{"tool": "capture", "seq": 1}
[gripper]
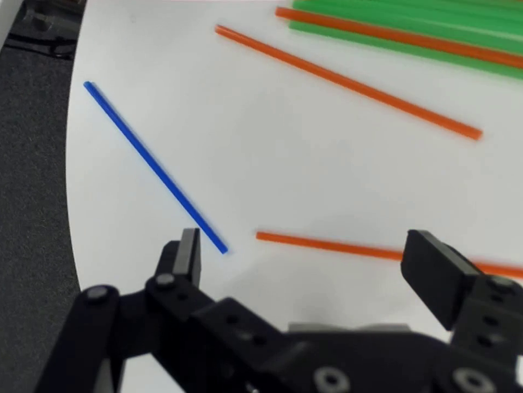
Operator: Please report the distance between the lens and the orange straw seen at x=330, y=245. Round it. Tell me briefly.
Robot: Somewhere near 37 cm.
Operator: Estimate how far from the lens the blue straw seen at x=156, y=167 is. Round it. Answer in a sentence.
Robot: The blue straw seen at x=156, y=167 sits about 41 cm away.
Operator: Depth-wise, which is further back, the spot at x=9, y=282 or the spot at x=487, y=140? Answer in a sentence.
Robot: The more distant is the spot at x=9, y=282.
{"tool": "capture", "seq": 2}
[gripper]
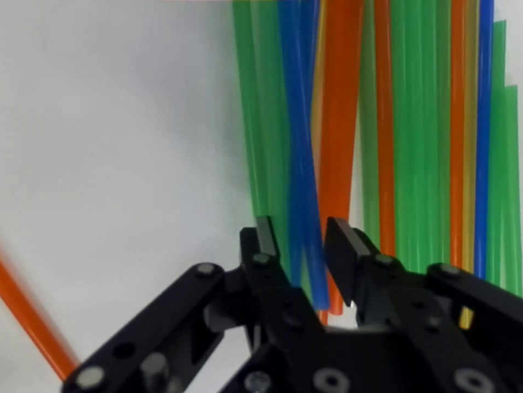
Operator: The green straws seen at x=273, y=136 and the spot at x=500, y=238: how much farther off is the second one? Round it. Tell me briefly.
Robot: Roughly 7 cm.
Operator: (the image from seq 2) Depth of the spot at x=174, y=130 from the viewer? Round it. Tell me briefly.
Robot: About 17 cm.
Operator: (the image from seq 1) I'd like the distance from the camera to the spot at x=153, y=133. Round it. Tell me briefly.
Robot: Estimated at 40 cm.
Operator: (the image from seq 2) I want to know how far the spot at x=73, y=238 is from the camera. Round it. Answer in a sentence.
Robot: The camera is 17 cm from the spot at x=73, y=238.
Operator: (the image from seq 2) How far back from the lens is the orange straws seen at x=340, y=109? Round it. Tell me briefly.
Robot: Close to 17 cm.
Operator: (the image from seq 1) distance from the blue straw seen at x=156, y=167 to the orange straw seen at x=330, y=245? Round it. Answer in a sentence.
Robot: It comes to 20 cm.
